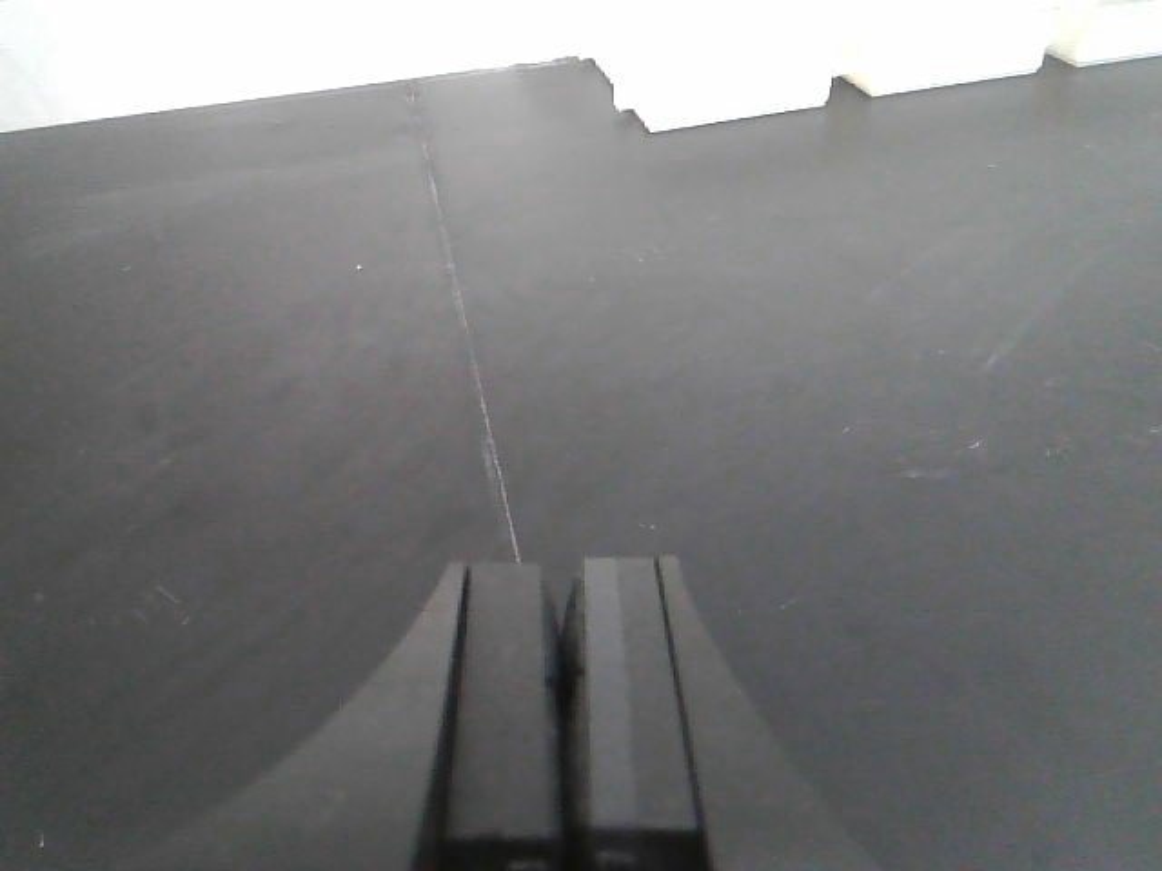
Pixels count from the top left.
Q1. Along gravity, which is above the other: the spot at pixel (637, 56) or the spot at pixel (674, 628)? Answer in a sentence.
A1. Of the spot at pixel (637, 56) and the spot at pixel (674, 628), the spot at pixel (674, 628) is higher.

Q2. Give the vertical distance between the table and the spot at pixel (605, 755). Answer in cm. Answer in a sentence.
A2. Relative to the table, the height of the spot at pixel (605, 755) is 15.3 cm.

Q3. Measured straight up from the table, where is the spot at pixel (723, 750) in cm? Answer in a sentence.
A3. Measured up from the table, the spot at pixel (723, 750) is at 15.3 cm.

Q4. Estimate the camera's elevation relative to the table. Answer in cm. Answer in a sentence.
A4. The lens's height over the table is 22.6 cm.

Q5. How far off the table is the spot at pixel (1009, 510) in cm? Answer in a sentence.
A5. Measured up from the table, the spot at pixel (1009, 510) is at 0.0 cm.

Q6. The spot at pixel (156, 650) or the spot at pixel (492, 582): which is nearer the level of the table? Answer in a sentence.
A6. The one that's lower is the spot at pixel (156, 650).

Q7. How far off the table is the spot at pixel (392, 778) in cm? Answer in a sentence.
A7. The spot at pixel (392, 778) is 15.9 cm above the table.

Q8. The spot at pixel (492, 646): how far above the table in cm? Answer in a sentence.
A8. Relative to the table, the height of the spot at pixel (492, 646) is 14.9 cm.

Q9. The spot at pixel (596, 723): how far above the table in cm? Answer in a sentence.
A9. Relative to the table, the height of the spot at pixel (596, 723) is 15.1 cm.

